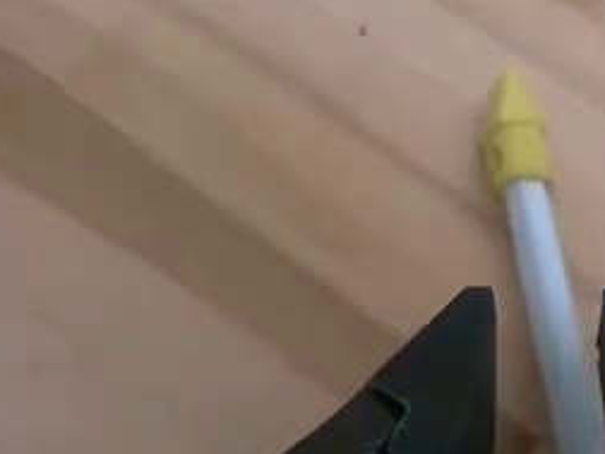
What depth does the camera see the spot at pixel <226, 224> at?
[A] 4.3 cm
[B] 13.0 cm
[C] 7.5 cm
B
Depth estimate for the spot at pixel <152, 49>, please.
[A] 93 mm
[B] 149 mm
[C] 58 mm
B
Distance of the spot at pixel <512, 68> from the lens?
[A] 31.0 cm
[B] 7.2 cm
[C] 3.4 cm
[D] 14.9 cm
D
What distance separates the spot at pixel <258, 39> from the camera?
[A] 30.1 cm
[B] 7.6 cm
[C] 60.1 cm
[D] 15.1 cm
D
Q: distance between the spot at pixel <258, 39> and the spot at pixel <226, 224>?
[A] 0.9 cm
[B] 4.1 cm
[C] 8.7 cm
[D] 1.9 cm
B
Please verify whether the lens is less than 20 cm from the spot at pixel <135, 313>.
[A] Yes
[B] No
A
